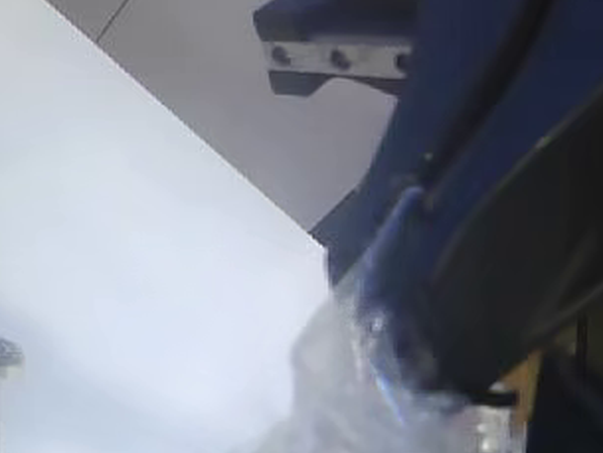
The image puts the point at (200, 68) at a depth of 4 ft.
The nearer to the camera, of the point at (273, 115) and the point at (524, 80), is the point at (524, 80).
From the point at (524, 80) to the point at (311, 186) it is 4 ft.
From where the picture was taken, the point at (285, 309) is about 2 ft away.
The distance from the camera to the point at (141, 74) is 5 ft.
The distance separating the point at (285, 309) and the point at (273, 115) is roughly 2 ft.
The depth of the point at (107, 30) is 4 ft.
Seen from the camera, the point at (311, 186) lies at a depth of 5 ft.
